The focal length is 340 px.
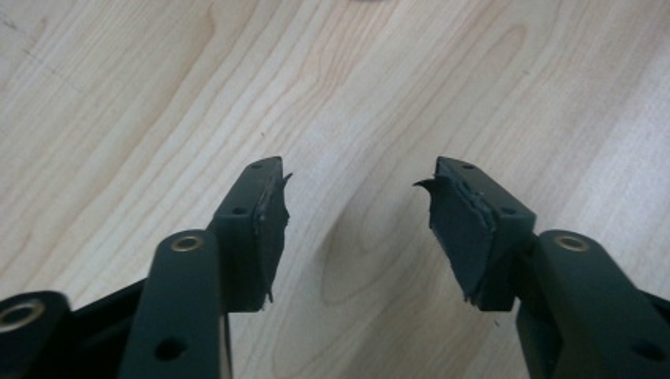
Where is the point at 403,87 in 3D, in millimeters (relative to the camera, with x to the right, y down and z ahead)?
(27, -40, 134)

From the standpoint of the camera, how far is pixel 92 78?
0.172 metres

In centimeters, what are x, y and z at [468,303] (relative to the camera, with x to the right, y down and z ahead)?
(4.3, 3.7, 10.9)

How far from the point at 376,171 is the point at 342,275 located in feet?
0.130

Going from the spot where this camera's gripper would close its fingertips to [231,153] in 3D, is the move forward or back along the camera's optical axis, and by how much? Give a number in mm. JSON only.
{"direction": "forward", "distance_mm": 31}

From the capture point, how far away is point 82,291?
0.459 ft

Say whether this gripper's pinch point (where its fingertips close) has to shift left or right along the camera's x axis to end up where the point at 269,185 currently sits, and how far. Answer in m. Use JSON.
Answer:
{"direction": "left", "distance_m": 0.027}

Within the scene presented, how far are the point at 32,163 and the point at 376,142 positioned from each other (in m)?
0.167

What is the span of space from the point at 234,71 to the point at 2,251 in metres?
0.132

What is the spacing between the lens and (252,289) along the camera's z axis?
0.080 meters

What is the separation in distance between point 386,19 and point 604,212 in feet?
0.353

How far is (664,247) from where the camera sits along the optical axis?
0.336ft

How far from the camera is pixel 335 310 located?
118 mm

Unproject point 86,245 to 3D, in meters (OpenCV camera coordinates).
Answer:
(-0.106, 0.024, 0.145)

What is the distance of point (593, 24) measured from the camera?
0.408 feet

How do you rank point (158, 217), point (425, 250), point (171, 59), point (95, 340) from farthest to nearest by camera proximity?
point (171, 59) → point (158, 217) → point (425, 250) → point (95, 340)

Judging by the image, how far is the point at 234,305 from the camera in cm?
8.2

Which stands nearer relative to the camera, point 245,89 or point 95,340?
point 95,340

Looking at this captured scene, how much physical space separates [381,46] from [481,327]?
0.111 meters

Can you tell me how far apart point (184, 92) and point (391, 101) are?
0.095m

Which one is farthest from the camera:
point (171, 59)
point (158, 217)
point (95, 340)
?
point (171, 59)

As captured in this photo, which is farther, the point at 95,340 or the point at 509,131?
the point at 509,131

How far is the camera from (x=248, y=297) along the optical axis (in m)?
0.081

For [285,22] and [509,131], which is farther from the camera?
[285,22]

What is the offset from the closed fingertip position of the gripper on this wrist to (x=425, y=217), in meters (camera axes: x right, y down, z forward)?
(0.022, 0.008, 0.008)

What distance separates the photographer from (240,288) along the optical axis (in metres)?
0.080

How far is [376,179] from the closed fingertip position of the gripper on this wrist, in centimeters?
1.7
